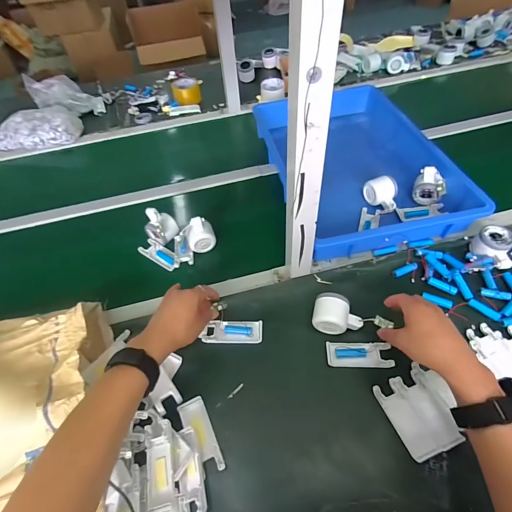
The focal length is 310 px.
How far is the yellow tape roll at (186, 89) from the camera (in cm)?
114.3
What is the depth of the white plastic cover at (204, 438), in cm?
45.7
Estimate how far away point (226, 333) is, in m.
0.545
